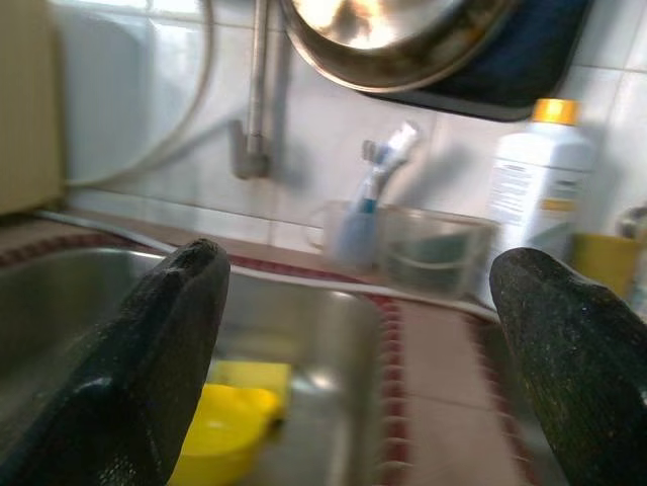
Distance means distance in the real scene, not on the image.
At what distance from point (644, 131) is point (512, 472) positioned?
43.7 cm

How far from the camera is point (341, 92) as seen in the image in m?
0.51

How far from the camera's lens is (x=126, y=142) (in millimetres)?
564

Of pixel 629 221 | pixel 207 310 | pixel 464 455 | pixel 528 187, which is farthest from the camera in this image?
pixel 629 221

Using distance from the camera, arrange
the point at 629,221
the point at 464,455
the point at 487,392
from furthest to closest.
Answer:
the point at 629,221 → the point at 487,392 → the point at 464,455

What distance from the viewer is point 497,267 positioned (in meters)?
0.10

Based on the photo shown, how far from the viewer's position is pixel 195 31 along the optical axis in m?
0.52

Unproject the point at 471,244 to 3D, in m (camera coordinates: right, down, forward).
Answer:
(0.157, 0.008, 0.432)

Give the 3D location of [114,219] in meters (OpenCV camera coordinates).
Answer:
(-0.299, -0.025, 0.579)

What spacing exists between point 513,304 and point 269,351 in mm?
451

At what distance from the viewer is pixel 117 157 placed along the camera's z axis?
571 millimetres

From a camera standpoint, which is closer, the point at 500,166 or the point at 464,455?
the point at 464,455

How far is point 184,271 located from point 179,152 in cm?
52.3

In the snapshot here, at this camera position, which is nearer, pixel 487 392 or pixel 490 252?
pixel 487 392

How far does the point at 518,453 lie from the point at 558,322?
221mm

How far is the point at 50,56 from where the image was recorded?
0.52m

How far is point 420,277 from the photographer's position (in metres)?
0.43

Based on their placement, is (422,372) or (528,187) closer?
(422,372)

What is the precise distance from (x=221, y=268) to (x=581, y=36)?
48.4cm

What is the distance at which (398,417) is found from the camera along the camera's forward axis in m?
0.27

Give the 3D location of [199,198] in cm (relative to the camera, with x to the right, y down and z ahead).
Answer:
(-17.4, -5.3, 57.0)

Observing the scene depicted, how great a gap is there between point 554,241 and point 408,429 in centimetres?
28.4

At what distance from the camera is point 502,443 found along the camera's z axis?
0.25m
